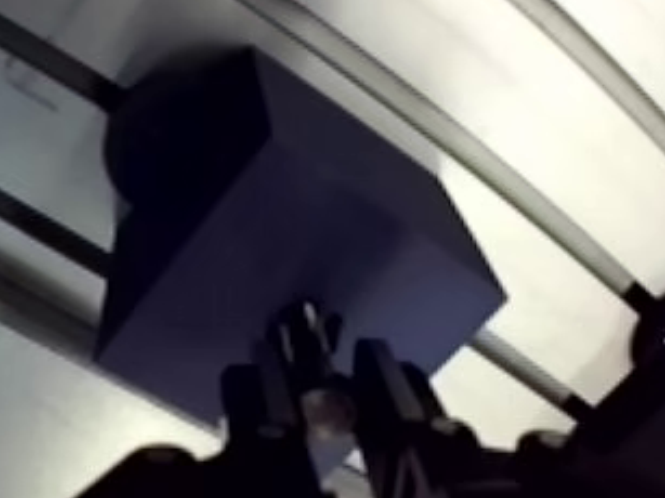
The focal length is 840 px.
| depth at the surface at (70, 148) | 24.2 centimeters. |
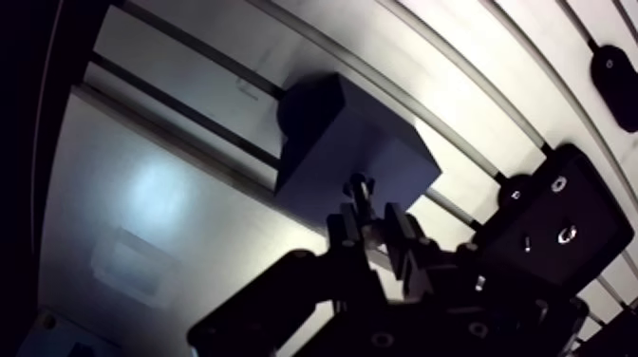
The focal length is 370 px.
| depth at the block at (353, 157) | 20.5 centimeters. |
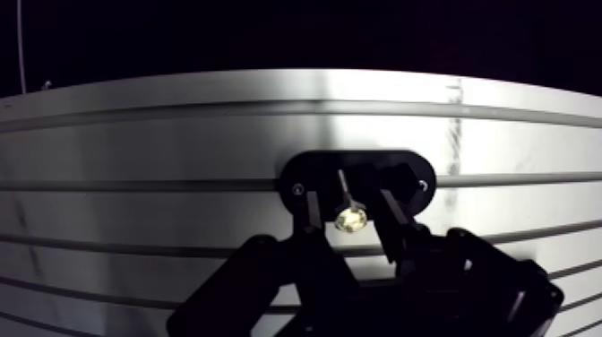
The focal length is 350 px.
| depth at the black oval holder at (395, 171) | 21.2 centimeters. |
